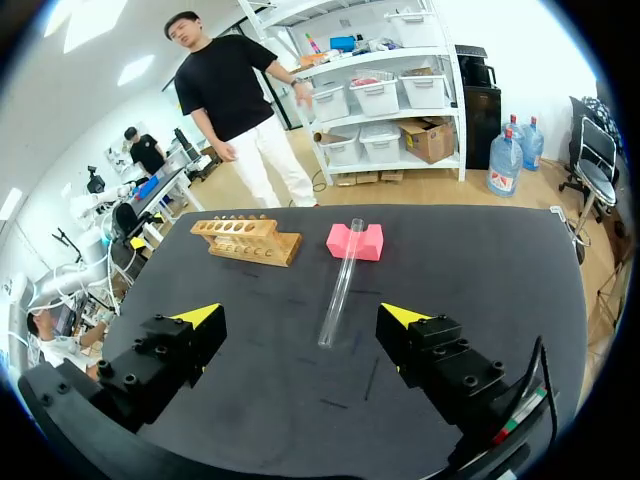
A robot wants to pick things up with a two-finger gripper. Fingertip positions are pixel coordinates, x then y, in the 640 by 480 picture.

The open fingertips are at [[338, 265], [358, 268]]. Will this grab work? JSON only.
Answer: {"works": true}

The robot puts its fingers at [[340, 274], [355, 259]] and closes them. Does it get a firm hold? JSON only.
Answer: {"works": false, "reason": "too_narrow"}

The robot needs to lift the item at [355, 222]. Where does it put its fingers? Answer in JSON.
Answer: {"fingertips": [[329, 252], [383, 256]]}

